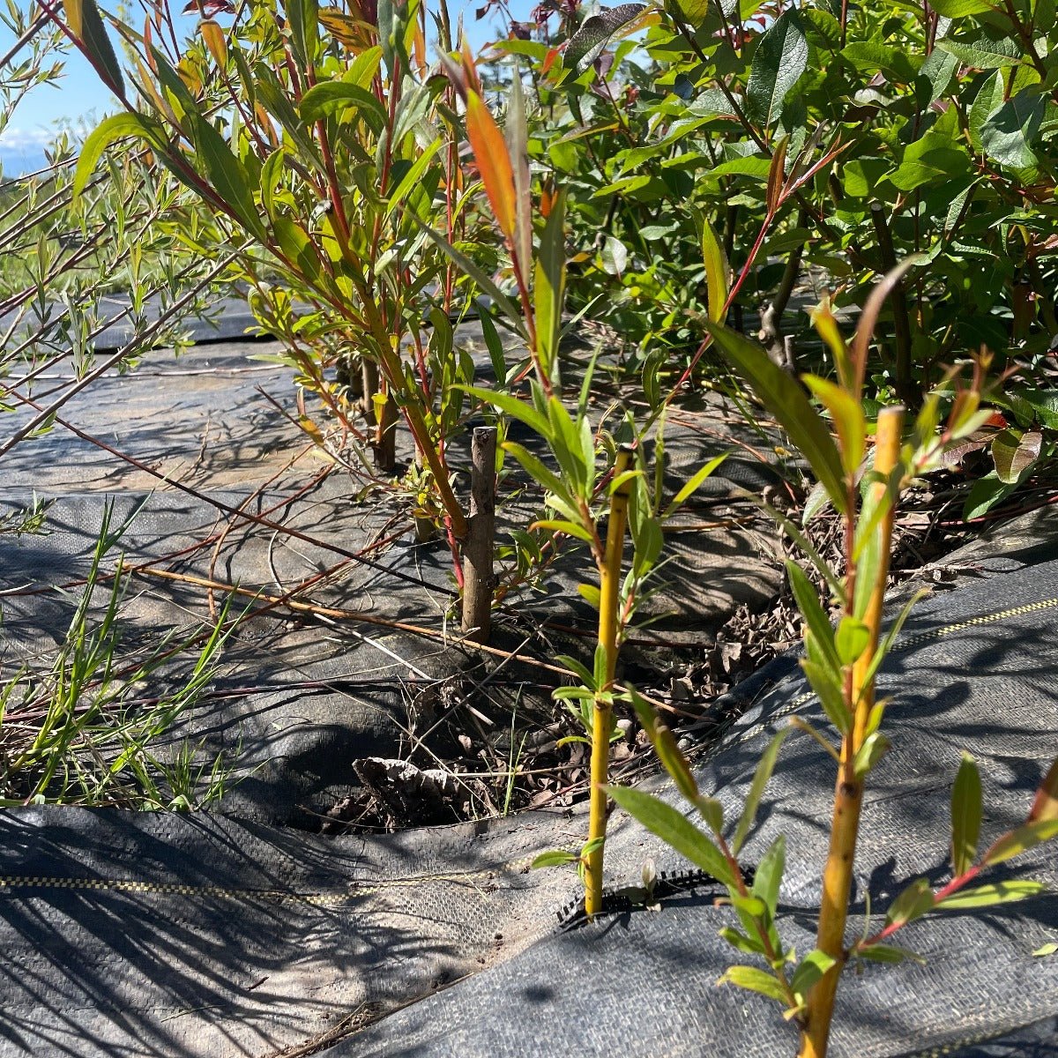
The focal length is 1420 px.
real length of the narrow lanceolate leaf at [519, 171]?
~84 mm
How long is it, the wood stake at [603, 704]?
~236 mm
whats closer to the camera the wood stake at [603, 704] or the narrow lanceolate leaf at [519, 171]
The narrow lanceolate leaf
